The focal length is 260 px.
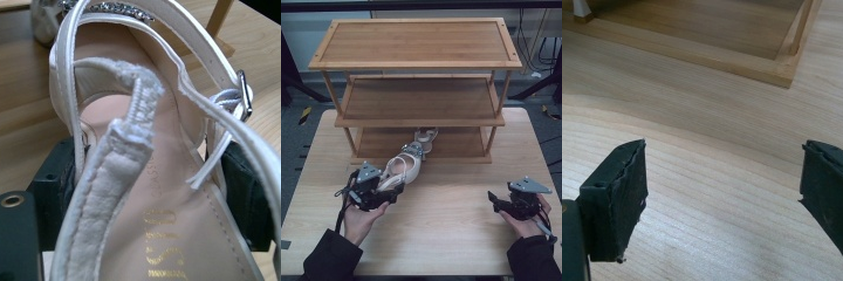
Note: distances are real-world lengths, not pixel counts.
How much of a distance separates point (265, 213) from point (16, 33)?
0.349 metres

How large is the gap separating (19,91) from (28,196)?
0.220 metres

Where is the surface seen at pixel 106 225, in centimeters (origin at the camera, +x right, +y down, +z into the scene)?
(-0.9, 2.3, 6.8)

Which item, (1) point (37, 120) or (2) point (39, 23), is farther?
(2) point (39, 23)

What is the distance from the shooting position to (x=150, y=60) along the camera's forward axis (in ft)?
0.568

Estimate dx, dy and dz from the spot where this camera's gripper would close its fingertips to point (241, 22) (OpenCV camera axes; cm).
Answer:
(17.5, -21.2, 34.2)

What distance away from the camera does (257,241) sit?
0.264ft

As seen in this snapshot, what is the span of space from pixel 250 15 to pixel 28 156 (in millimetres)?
465

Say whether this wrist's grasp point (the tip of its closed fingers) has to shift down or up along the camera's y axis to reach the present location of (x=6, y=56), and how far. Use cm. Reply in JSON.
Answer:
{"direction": "up", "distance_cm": 10.6}

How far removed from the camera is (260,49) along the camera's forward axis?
40.8 cm

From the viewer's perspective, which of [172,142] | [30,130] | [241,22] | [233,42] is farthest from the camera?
[241,22]

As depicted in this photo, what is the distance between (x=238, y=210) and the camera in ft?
0.281

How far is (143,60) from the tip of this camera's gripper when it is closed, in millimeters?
84

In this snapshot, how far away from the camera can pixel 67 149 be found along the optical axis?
92 mm

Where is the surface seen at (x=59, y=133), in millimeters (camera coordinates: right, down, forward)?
(-79, -6, 239)

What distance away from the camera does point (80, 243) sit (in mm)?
65

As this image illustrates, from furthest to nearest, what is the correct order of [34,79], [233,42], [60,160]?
[233,42] → [34,79] → [60,160]

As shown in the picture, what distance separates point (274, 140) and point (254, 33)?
237mm

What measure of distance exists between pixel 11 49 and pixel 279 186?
1.056 ft

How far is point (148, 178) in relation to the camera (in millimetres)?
128

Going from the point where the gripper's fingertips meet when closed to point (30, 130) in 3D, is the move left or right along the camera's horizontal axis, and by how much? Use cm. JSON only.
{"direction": "left", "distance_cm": 10.4}

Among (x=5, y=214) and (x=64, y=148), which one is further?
(x=64, y=148)

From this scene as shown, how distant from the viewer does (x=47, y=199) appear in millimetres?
72

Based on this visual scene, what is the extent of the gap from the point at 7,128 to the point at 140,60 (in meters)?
0.141

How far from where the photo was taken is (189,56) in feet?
1.135

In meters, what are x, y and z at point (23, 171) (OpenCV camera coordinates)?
(-0.099, 0.026, 0.208)
